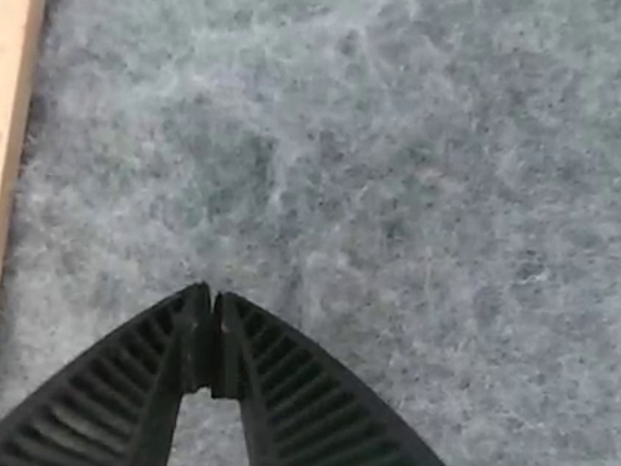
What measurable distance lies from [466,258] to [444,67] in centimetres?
3.6

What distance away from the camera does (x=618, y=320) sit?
0.457ft

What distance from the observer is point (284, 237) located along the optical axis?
127 millimetres

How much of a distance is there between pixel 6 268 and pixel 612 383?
4.73 inches

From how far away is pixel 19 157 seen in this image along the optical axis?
0.117 m

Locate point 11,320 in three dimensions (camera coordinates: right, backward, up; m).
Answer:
(-0.057, -0.125, -0.017)

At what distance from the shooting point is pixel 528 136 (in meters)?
0.129

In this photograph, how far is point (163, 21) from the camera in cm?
11.6

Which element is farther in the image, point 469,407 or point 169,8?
point 469,407

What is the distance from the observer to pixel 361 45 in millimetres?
121

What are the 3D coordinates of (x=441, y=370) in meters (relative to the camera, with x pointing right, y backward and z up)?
(0.025, -0.137, -0.027)

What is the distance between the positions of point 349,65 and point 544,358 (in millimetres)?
69

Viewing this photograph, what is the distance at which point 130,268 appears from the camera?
12.5 cm

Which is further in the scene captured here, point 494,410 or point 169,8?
point 494,410

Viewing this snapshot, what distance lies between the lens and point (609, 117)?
0.130 m

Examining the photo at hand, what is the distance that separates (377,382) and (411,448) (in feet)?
0.149

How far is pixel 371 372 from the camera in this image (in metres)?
0.136

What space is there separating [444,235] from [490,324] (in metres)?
0.020

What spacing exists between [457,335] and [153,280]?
6.0 cm

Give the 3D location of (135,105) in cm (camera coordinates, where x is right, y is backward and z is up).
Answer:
(-3.2, -11.9, 2.3)
